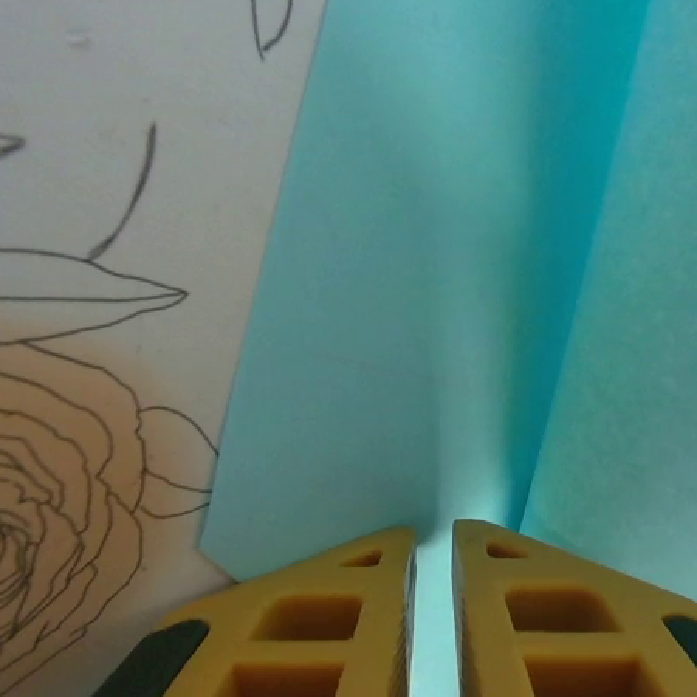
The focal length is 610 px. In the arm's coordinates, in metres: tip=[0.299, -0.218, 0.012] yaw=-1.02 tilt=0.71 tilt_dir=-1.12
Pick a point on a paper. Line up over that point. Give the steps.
Paper: at (112, 109)
Where the gripper would land: (419, 539)
Gap right in the image ~ -0.028 m
Gap up in the image ~ 0.069 m
Image right, in the arm's axes = (cos(yaw), sin(yaw)) = (cos(-1.02), sin(-1.02)) = (0.523, -0.852)
Image up, in the arm's axes = (-sin(yaw), cos(yaw)) = (0.852, 0.523)
Move = gap right * image right + gap up * image up = -0.028 * (0.523, -0.852) + 0.069 * (0.852, 0.523) = (0.044, 0.060) m
Goal = tip + move = (0.299, -0.218) + (0.044, 0.060) = (0.343, -0.158) m
Distance to move = sqrt(0.044**2 + 0.060**2) = 0.074 m
Lined up already (within 0.02 m)? 0.074 >= 0.02, so no
